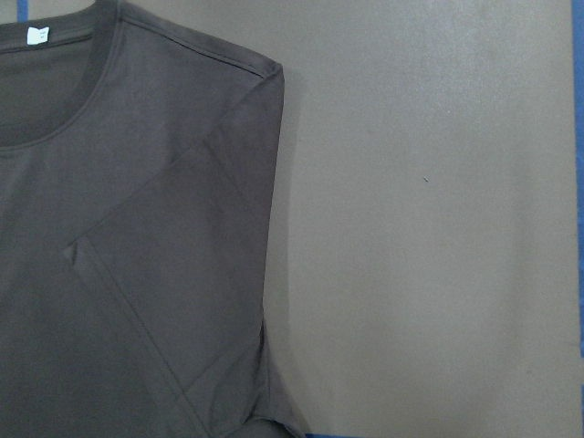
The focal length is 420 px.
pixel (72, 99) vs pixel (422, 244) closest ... pixel (422, 244)
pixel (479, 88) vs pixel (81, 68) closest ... pixel (479, 88)
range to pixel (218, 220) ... 29.7 cm
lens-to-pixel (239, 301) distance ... 28.9 cm
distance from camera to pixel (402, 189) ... 27.6 cm
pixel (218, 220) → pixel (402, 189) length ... 12.8 cm
